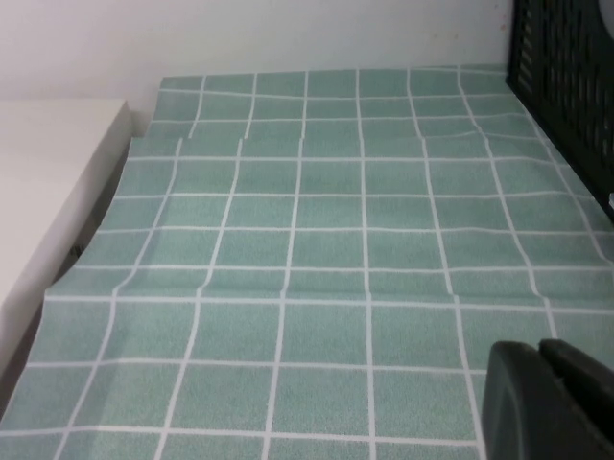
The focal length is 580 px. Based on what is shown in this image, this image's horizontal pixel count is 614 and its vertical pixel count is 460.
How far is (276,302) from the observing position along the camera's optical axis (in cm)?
34.3

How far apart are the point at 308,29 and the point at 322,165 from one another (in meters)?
0.168

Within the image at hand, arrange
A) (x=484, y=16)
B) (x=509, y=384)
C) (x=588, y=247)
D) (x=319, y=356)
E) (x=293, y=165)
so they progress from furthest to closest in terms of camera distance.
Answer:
(x=484, y=16), (x=293, y=165), (x=588, y=247), (x=319, y=356), (x=509, y=384)

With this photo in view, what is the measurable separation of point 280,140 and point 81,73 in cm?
22.9

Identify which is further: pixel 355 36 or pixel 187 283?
pixel 355 36

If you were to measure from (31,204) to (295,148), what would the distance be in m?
0.205

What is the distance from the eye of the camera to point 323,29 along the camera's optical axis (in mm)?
551

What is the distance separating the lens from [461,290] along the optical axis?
346mm

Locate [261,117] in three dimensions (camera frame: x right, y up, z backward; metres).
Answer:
(-0.041, 0.106, -0.521)

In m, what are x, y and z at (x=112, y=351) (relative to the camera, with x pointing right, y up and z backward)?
(-0.106, -0.063, -0.321)

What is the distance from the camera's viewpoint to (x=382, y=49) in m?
0.563

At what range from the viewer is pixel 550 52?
1.505ft

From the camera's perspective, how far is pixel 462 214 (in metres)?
0.402

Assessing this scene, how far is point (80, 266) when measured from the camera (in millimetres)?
376

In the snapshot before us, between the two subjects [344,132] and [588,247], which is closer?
[588,247]

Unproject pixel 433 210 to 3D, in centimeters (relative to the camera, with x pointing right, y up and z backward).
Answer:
(8.8, 1.8, -40.8)

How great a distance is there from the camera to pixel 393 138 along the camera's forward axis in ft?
1.585

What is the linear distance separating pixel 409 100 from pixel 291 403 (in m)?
0.337

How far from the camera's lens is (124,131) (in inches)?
21.86

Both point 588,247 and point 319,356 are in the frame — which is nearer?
point 319,356

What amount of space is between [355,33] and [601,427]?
1.700 ft

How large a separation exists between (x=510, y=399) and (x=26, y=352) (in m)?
0.341

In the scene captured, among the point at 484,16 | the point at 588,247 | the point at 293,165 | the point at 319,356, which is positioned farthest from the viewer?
the point at 484,16
